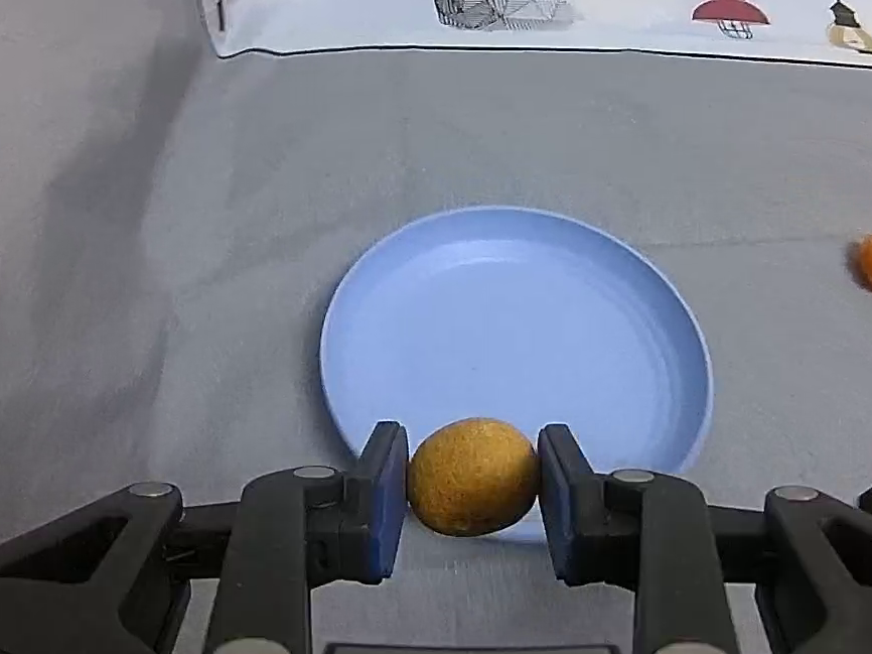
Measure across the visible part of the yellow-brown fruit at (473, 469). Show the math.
Physical size ≈ 2.1 cm
Opposite edges: (473, 418), (473, 536)
Size in pixels = 536 − 418 = 118 px
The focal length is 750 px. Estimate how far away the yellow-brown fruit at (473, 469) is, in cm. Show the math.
Distance = focal length × physical size ÷ size in pixels = 750 × 2.1 ÷ 118 = 13.3 cm
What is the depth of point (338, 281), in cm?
38.4
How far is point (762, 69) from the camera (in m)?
0.614
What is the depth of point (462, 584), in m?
0.313
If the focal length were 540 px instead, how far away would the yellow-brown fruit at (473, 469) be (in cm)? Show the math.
Distance = focal length × physical size ÷ size in pixels = 540 × 2.1 ÷ 118 = 9.6 cm
